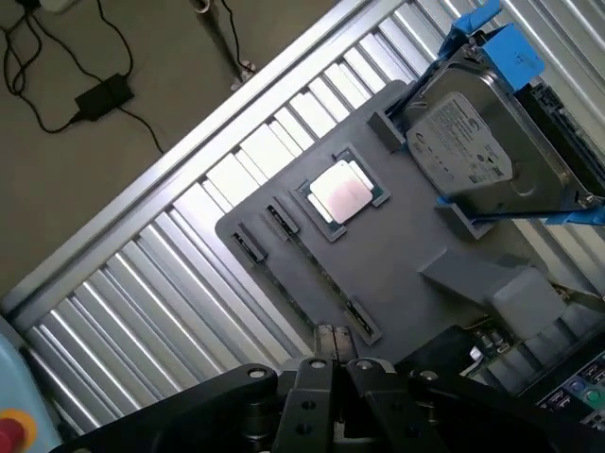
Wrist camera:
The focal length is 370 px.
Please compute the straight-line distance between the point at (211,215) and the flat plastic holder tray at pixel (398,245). 16.6 cm
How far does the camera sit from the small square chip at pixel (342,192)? 30.6 cm
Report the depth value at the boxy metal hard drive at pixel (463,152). 23.4 cm
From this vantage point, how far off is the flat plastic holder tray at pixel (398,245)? 32.1 cm
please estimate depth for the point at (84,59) 116.9 cm
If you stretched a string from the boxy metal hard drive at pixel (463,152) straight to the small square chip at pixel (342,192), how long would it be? 10.1 cm
